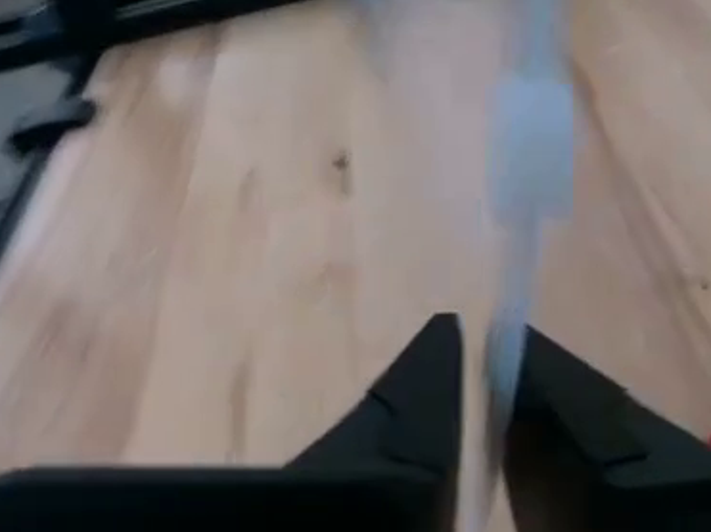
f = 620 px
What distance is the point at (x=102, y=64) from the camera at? That's 467 millimetres.
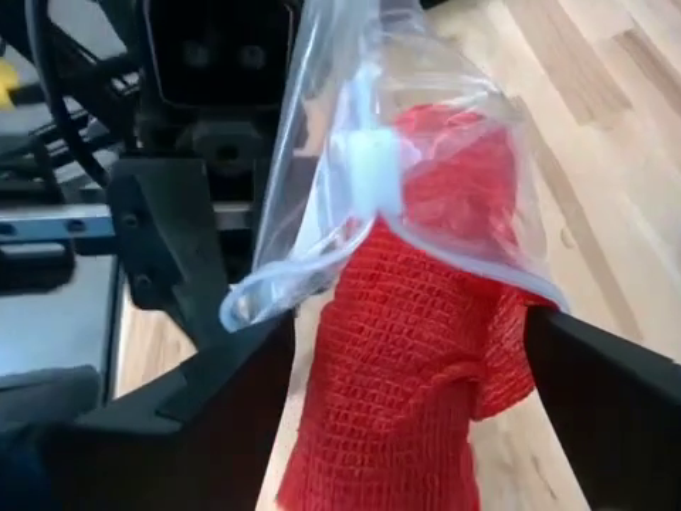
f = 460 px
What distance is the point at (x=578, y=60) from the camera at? That's 389 millimetres.
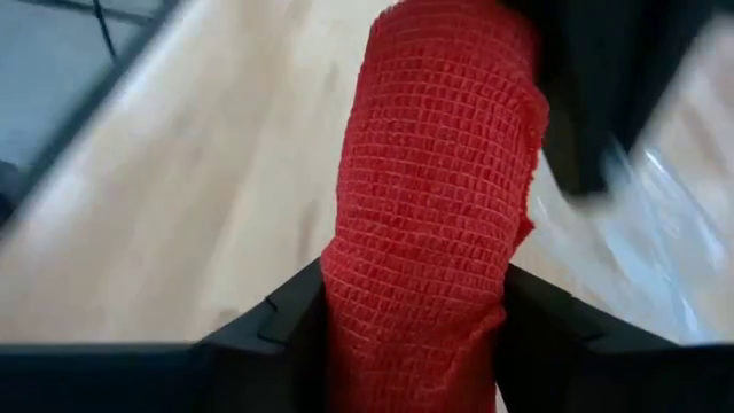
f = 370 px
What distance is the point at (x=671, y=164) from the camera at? That's 255 millimetres.
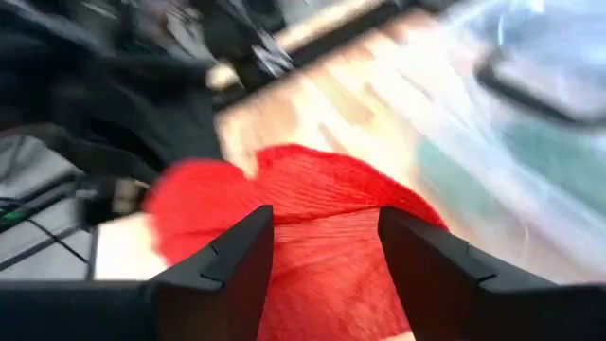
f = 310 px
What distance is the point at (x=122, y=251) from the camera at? That's 465 millimetres.
